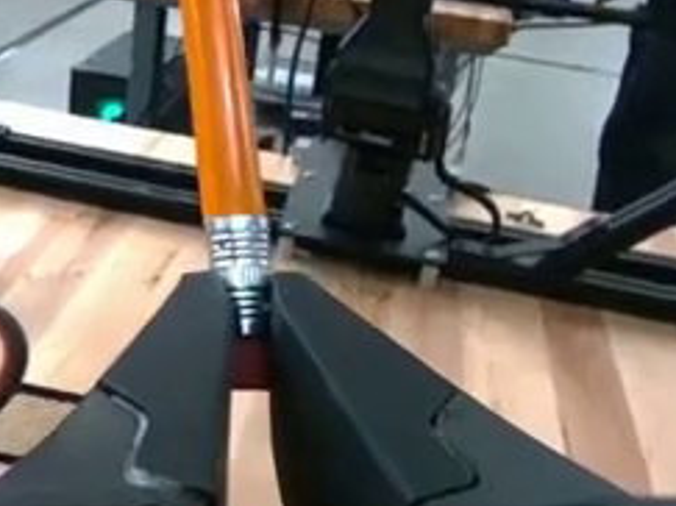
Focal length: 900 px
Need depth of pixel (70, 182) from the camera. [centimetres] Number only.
71.5
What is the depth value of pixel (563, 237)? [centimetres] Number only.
70.5
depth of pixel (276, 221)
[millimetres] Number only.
715
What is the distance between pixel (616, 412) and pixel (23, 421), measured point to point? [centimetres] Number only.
35.2
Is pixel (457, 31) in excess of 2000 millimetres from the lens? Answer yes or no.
no
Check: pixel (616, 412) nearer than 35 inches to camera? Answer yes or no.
yes
